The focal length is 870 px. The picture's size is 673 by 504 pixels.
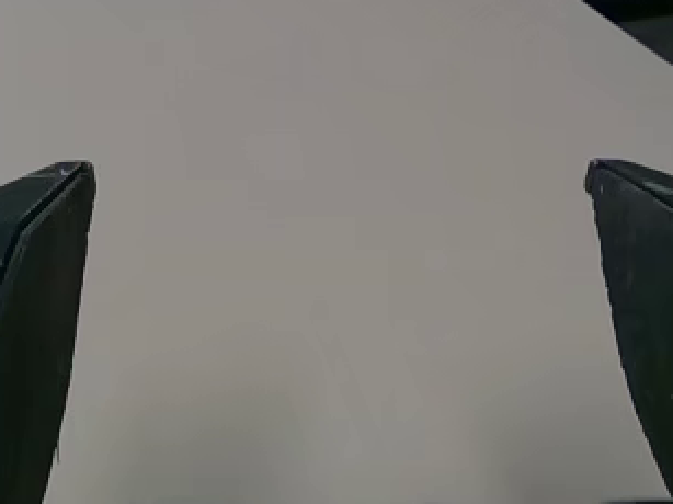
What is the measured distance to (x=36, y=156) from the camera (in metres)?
0.254

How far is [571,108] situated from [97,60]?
16.7cm

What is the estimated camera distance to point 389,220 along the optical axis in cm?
24.7

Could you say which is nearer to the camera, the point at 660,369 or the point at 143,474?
the point at 660,369

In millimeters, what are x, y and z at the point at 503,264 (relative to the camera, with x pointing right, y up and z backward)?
(44, -3, -237)

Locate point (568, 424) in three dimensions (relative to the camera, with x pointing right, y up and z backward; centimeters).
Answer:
(5.1, -3.7, -19.9)

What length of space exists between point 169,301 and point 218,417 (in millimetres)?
37

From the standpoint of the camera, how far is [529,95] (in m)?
0.305

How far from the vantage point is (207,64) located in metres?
0.303

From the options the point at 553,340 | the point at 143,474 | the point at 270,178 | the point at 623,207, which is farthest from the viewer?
the point at 270,178

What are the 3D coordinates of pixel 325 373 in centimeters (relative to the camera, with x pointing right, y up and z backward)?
(-0.3, -2.7, -20.4)

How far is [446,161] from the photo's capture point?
0.271 meters

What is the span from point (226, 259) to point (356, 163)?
58 millimetres

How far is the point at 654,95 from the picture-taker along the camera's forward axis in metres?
0.312

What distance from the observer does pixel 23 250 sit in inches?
3.58

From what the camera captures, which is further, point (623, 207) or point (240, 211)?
point (240, 211)

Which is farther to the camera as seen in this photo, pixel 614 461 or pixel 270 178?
pixel 270 178

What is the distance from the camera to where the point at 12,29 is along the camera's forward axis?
0.309 m

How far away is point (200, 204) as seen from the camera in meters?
0.244

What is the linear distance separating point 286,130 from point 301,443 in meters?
0.118

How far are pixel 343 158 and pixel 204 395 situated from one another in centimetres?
9.8

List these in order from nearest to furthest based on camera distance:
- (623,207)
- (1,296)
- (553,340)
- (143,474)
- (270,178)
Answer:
(1,296) < (623,207) < (143,474) < (553,340) < (270,178)

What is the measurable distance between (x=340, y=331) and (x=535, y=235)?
69 mm
